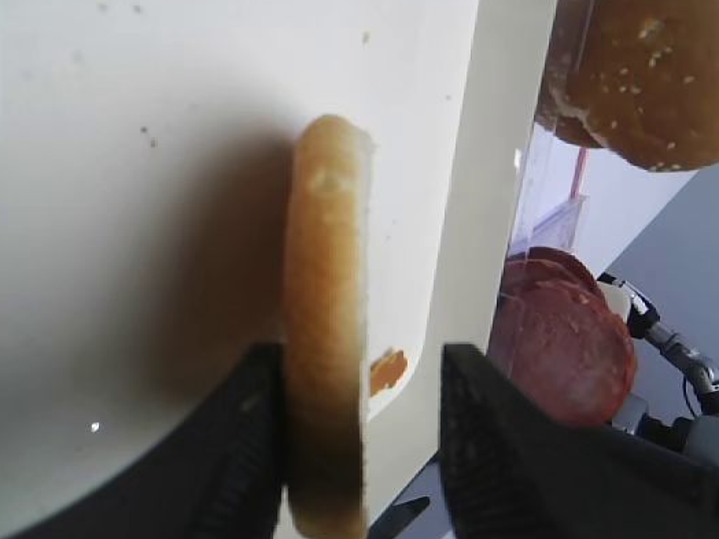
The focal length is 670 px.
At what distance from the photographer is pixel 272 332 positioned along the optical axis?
179mm

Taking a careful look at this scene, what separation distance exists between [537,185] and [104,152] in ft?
0.559

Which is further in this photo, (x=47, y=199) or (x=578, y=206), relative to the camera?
(x=578, y=206)

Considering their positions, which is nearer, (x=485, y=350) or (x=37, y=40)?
(x=37, y=40)

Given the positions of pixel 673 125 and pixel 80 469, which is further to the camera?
pixel 673 125

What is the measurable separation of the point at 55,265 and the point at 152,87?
3.6 cm

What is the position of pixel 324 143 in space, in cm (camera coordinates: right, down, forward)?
(-0.6, -2.1, 11.1)

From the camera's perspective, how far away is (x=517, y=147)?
9.28 inches

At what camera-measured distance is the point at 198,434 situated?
8.6 centimetres

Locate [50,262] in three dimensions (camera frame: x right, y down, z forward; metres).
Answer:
(-0.053, -0.001, 0.116)

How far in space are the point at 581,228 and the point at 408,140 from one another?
0.869ft

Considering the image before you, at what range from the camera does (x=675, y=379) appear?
4.929 feet

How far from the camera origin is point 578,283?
0.278 metres

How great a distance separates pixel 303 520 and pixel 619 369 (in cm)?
18.3

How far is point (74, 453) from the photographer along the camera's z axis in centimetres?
13.5

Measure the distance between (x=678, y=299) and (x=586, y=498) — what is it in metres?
1.748

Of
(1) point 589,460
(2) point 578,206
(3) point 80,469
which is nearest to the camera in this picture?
(1) point 589,460

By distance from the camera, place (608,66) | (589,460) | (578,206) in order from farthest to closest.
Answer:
1. (578,206)
2. (608,66)
3. (589,460)

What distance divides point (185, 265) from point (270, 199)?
28 millimetres

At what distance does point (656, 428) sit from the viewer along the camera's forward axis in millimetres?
1187

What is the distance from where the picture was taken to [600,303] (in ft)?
0.867

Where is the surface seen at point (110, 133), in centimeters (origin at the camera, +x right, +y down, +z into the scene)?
(-4.3, -2.4, 11.7)

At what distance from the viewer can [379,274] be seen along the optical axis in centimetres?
22.2
